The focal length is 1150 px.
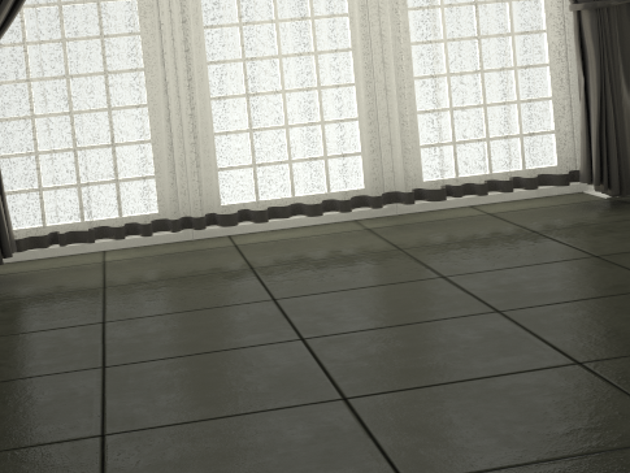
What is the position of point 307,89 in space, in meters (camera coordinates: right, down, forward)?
(-0.04, -0.66, 5.10)

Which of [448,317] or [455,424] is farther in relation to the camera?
[448,317]

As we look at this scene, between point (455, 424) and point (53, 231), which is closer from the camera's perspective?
point (455, 424)

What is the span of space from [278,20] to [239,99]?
15.7 inches

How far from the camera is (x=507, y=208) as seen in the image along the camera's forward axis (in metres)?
5.52

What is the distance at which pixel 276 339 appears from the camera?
350 cm

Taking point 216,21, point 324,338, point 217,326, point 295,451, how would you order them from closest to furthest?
point 295,451 → point 324,338 → point 217,326 → point 216,21

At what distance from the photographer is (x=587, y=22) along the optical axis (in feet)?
16.7

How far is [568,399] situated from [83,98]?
2.97 meters

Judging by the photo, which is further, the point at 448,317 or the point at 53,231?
the point at 53,231

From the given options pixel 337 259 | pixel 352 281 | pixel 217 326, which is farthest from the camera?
pixel 337 259

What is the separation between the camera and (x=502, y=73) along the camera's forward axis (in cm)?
526

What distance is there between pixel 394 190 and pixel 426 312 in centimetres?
175

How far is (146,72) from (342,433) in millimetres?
2810

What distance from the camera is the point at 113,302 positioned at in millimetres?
4262

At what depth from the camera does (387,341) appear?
11.0ft

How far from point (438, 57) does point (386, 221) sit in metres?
0.81

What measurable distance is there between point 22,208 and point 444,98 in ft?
6.47

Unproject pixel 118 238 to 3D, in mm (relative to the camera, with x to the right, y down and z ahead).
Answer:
(-859, 5, 5061)

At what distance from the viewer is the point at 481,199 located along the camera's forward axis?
5696mm

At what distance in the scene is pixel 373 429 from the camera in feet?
8.67

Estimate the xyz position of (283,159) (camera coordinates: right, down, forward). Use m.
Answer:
(-0.14, -0.35, 5.18)

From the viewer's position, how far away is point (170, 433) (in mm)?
2751
